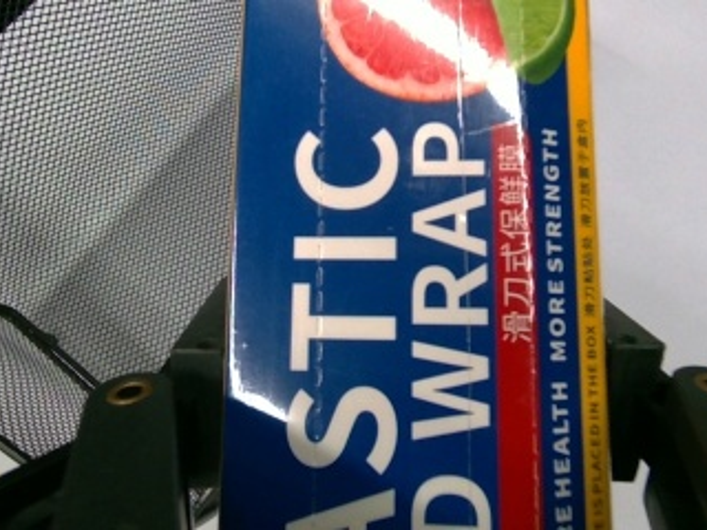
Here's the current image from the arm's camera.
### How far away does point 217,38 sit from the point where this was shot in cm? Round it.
33 cm

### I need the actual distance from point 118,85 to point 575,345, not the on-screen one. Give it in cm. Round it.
35 cm

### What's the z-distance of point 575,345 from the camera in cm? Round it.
6 cm

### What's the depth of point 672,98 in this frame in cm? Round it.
28 cm

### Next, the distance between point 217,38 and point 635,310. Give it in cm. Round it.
31 cm

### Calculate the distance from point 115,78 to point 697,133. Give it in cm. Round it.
37 cm

